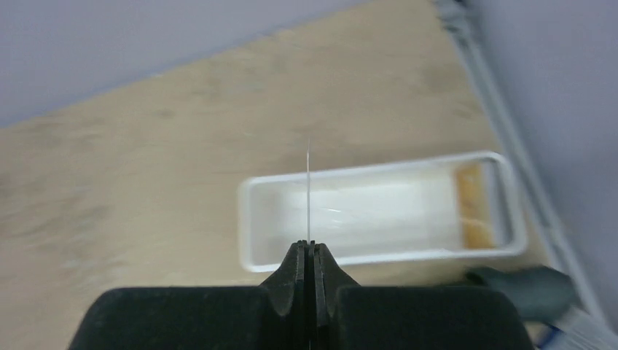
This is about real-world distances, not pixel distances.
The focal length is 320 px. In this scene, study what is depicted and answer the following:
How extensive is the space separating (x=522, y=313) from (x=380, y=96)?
282mm

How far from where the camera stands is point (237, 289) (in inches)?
1.35

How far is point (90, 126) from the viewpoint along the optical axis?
0.456 metres

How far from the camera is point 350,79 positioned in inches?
16.59

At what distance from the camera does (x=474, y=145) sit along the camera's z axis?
38.0 cm

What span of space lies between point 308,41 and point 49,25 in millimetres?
303

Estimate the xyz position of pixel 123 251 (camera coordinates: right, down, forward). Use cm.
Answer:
(-24.7, 9.4, 40.6)

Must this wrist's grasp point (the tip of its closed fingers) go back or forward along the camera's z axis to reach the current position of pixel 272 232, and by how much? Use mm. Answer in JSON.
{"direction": "forward", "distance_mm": 239}

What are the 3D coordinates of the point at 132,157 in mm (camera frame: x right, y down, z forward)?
(-253, -30, 436)

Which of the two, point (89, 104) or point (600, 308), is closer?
point (600, 308)

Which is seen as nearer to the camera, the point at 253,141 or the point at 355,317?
the point at 355,317

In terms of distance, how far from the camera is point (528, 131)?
1.235 feet

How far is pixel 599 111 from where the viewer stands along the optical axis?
27.6 cm

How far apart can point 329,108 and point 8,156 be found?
1.569 feet

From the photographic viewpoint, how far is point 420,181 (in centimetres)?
37.6

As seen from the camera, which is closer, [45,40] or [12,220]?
[45,40]

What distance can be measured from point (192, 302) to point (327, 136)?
1.251 feet

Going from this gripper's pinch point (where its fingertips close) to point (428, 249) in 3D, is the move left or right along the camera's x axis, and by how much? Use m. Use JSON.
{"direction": "right", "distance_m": 0.130}

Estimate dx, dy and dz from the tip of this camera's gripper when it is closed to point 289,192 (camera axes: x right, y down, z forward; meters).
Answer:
(-0.028, -0.020, 0.244)

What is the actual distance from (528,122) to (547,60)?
0.079 metres

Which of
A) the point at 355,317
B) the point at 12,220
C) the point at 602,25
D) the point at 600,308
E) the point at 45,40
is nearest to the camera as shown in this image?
the point at 355,317

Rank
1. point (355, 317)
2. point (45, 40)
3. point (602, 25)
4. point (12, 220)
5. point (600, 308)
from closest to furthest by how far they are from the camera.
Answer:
point (355, 317)
point (602, 25)
point (600, 308)
point (45, 40)
point (12, 220)

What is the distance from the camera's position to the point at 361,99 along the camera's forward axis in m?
0.413

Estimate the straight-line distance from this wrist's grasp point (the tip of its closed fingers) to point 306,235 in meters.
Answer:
0.236

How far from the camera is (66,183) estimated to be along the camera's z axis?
439mm

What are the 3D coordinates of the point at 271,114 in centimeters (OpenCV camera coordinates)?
(-5.7, -8.5, 42.4)

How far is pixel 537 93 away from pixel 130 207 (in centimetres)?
51.4
